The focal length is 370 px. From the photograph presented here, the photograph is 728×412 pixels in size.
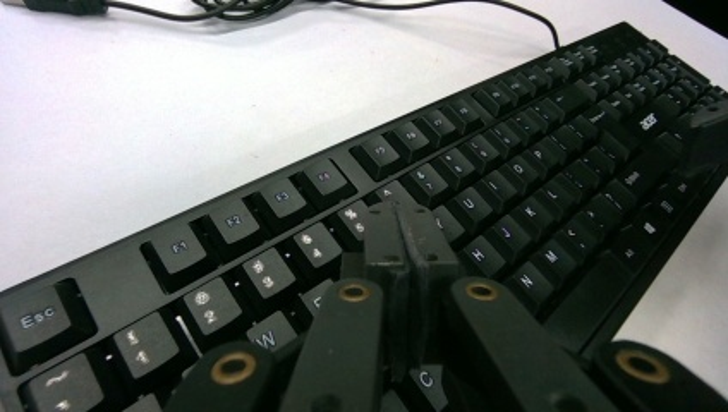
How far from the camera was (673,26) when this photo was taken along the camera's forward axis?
0.375 metres

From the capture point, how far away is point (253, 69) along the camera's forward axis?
0.663ft

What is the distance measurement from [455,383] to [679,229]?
0.604 feet

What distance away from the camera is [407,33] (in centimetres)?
25.6

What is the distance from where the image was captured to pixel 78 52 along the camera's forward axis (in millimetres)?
181

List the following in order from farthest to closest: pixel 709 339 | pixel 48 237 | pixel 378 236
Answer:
pixel 709 339
pixel 48 237
pixel 378 236

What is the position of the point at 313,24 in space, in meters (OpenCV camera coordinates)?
(-0.032, -0.116, 0.237)

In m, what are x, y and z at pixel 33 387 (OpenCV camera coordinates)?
(-0.081, 0.045, 0.091)

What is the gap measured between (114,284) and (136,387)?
0.031 meters

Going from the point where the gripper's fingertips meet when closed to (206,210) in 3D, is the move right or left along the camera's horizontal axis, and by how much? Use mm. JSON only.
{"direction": "left", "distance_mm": 63}

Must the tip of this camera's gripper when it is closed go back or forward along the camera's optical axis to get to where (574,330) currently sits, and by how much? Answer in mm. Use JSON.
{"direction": "forward", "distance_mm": 24}

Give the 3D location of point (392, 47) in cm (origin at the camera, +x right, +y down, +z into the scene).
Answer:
(1.8, -10.4, 24.3)

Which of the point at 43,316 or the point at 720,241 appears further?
the point at 720,241

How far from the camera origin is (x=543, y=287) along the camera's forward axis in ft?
0.466

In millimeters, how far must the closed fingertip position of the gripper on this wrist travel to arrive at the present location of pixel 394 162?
50

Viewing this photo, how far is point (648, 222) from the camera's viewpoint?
0.582 ft

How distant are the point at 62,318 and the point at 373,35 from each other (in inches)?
8.78

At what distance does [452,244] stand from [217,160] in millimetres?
107

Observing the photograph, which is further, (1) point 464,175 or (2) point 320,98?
(2) point 320,98

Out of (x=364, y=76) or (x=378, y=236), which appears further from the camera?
(x=364, y=76)

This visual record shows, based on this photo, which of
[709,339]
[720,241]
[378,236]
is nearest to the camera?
[378,236]

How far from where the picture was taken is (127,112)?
0.168 m

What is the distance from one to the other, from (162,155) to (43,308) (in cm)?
7.7

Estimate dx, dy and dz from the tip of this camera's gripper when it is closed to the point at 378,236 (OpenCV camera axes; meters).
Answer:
(-0.006, 0.000, -0.023)

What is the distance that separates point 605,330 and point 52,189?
0.718 ft

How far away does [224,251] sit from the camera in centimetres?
12.2

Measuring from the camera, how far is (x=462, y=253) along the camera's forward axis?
0.465 ft
